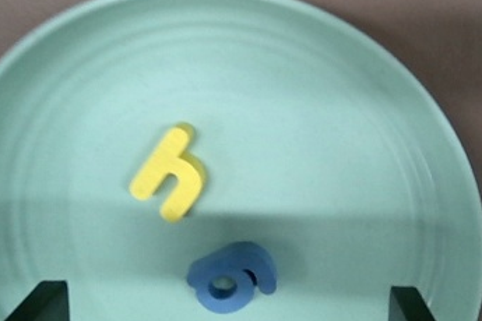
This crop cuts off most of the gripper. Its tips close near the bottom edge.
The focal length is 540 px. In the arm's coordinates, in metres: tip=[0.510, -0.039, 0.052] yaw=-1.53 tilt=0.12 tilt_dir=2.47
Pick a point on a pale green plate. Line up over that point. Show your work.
Pale green plate: at (316, 88)
Going straight down, the gripper lands at: (247, 244)
Offset right in the picture: about 0.027 m
Offset up in the picture: about 0.061 m
Picture right, in the arm's axes = (cos(yaw), sin(yaw)) = (cos(-1.53), sin(-1.53)) = (0.041, -0.999)
Picture up, in the arm's axes = (-sin(yaw), cos(yaw)) = (0.999, 0.041)
Move = offset right * picture right + offset up * picture up = 0.027 * (0.041, -0.999) + 0.061 * (0.999, 0.041) = (0.062, -0.024) m
Goal = tip + move = (0.510, -0.039) + (0.062, -0.024) = (0.572, -0.063) m
Length of the move = sqrt(0.062^2 + (-0.024)^2) = 0.066 m
Lined up before the move (within 0.02 m)? 0.066 >= 0.02, so no
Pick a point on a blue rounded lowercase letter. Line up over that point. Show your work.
Blue rounded lowercase letter: at (229, 277)
Going straight down, the gripper lands at: (247, 244)
Offset right in the picture: about -0.008 m
Offset up in the picture: about -0.016 m
Picture right, in the arm's axes = (cos(yaw), sin(yaw)) = (cos(-1.53), sin(-1.53)) = (0.041, -0.999)
Picture up, in the arm's axes = (-sin(yaw), cos(yaw)) = (0.999, 0.041)
Move = offset right * picture right + offset up * picture up = -0.008 * (0.041, -0.999) + (-0.016) * (0.999, 0.041) = (-0.016, 0.007) m
Goal = tip + move = (0.510, -0.039) + (-0.016, 0.007) = (0.494, -0.032) m
Length of the move = sqrt((-0.016)^2 + 0.007^2) = 0.017 m
Lined up before the move (within 0.02 m)? 0.017 < 0.02, so yes
